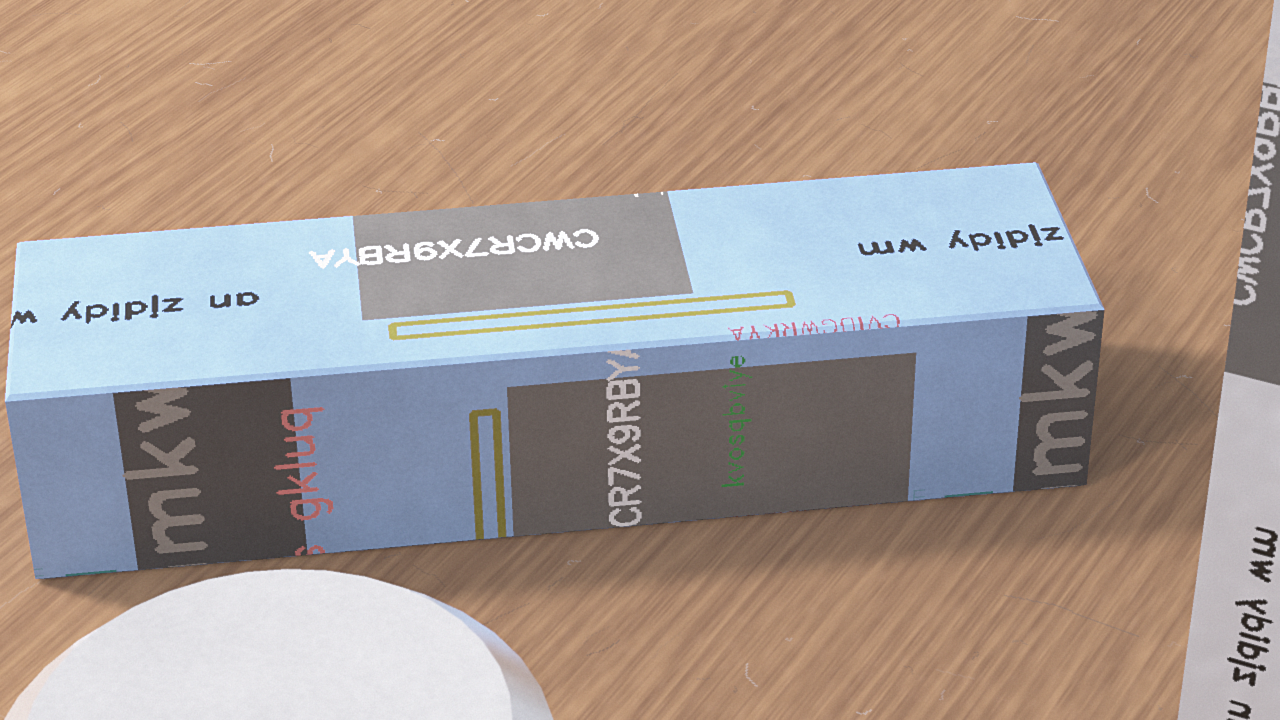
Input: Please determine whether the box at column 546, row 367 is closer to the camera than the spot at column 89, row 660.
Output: no
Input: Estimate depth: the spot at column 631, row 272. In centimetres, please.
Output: about 49.7 centimeters
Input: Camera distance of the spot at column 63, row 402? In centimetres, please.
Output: about 47.2 centimeters
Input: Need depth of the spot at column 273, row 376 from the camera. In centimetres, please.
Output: about 47.5 centimeters
